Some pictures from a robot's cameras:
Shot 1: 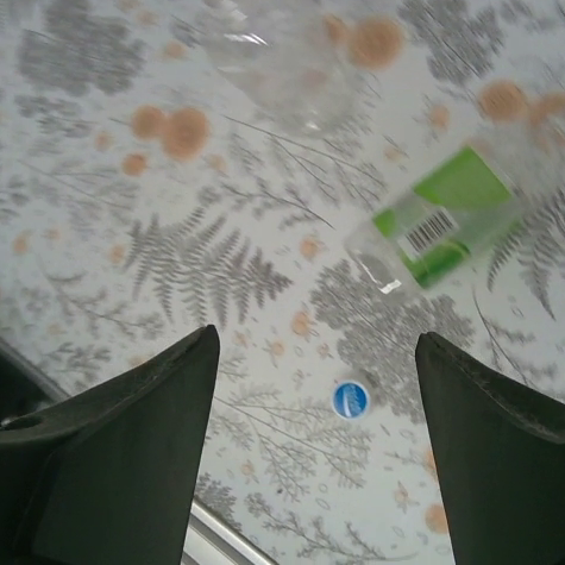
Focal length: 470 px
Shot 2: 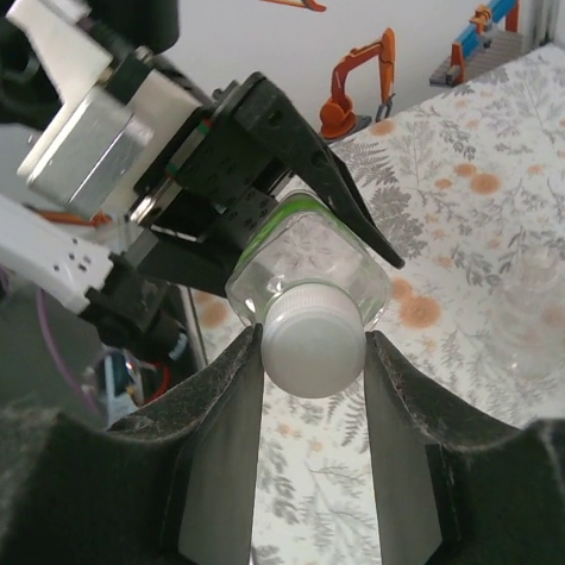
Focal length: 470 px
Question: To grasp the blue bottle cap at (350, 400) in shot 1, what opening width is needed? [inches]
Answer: 1.0 in

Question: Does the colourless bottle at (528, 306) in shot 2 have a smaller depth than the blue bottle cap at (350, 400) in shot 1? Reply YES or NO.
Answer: NO

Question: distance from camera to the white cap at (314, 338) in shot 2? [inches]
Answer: 5.4 in

